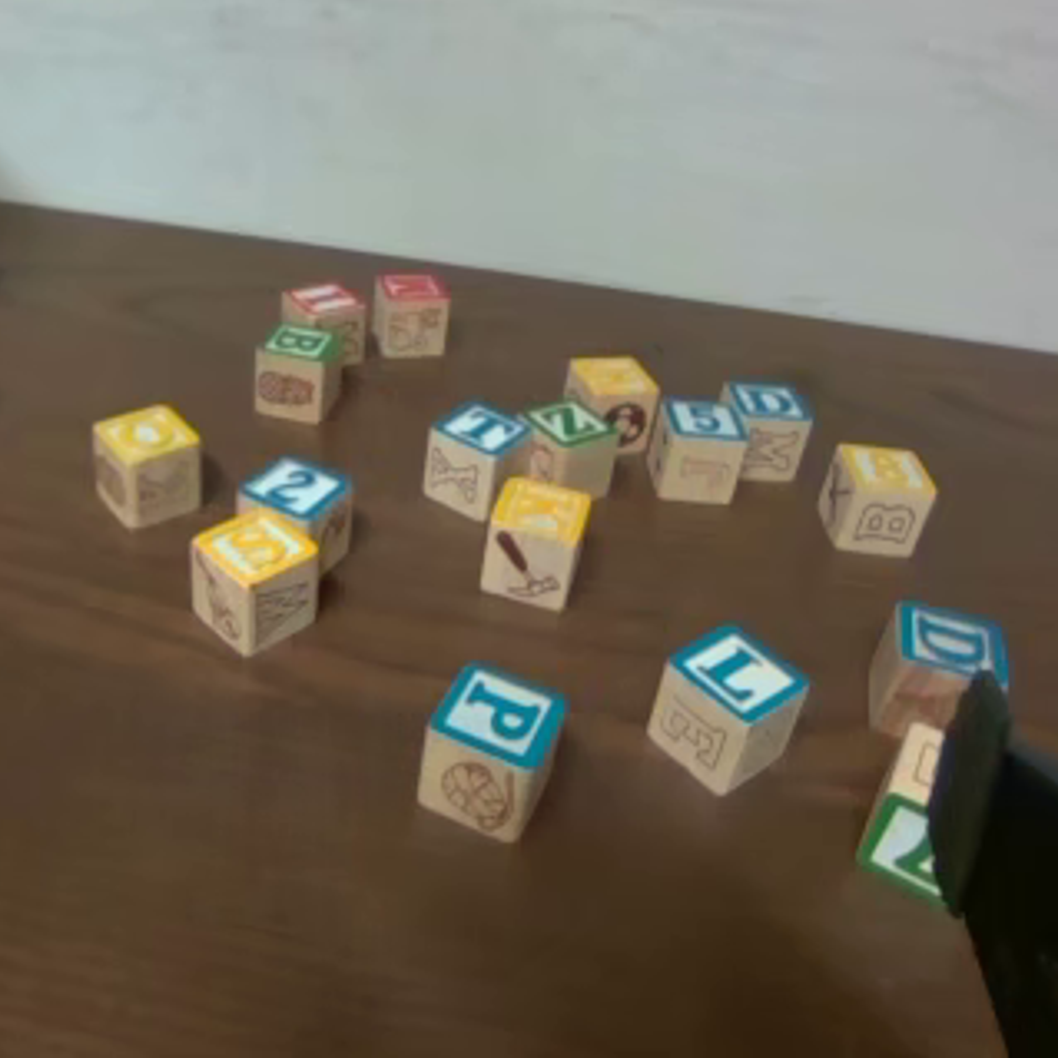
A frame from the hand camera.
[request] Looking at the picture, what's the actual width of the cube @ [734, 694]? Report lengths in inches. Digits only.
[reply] 1.7
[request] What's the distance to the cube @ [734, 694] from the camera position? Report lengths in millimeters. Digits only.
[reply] 302
